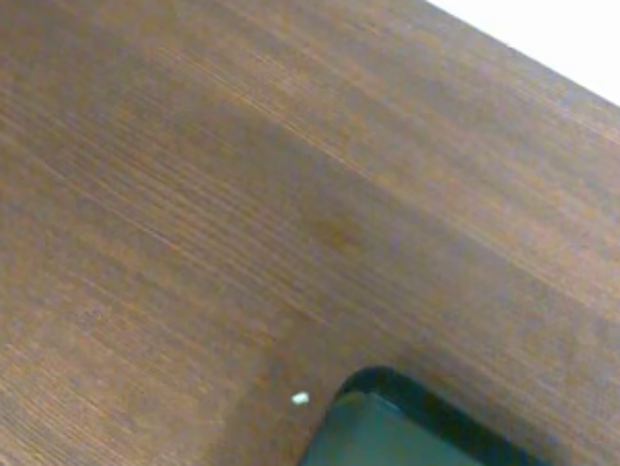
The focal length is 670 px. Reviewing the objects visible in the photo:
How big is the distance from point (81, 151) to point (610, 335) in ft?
1.137

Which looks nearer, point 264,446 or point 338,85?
point 264,446

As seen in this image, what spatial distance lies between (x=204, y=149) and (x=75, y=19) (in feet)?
0.416

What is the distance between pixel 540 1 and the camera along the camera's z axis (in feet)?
1.583

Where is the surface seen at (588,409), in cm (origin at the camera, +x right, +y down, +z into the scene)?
(16.2, 10.5, 42.6)

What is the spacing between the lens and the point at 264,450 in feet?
1.192

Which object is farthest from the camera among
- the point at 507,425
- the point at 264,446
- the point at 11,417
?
the point at 507,425

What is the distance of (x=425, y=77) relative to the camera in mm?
489

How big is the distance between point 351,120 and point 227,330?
0.167 m

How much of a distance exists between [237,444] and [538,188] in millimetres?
262

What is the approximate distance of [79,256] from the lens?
0.375 meters

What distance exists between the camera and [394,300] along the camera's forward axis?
0.419 m

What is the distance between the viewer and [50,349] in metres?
0.351

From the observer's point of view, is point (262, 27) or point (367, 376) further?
point (262, 27)

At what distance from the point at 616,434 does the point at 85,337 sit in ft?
1.038

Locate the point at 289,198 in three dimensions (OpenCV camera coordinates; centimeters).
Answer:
(-1.4, -2.1, 42.7)

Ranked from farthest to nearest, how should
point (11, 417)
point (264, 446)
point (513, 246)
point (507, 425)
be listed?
point (513, 246), point (507, 425), point (264, 446), point (11, 417)

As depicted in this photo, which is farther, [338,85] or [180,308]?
[338,85]

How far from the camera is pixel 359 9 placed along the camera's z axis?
49.7 cm

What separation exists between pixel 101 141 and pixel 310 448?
0.222 metres

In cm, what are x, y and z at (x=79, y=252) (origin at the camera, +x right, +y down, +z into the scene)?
(-13.4, 1.1, 37.6)

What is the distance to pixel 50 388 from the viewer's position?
343mm

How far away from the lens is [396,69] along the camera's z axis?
0.485m
